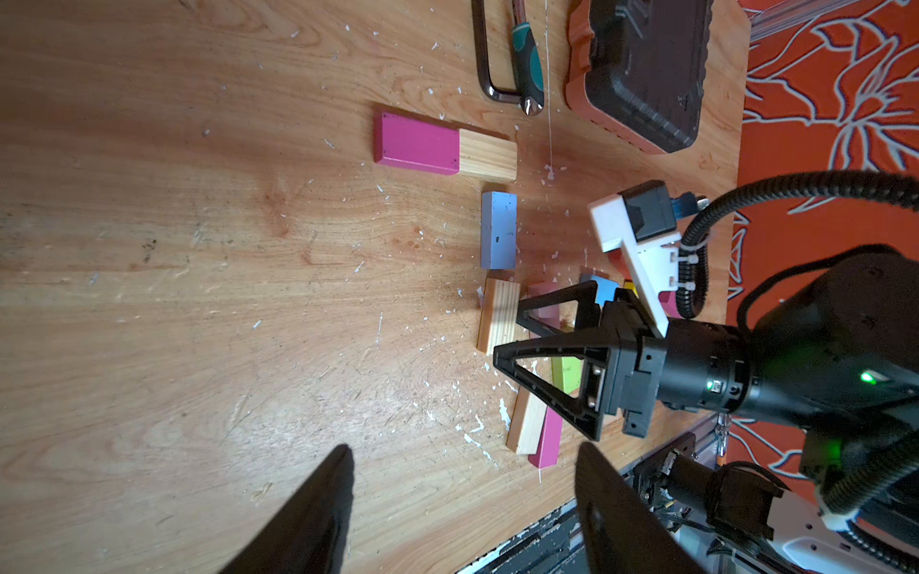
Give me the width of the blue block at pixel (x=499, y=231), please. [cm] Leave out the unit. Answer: 3.1
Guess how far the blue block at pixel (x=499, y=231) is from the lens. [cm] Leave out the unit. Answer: 26.8
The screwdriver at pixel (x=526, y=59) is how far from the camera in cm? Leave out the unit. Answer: 26.7
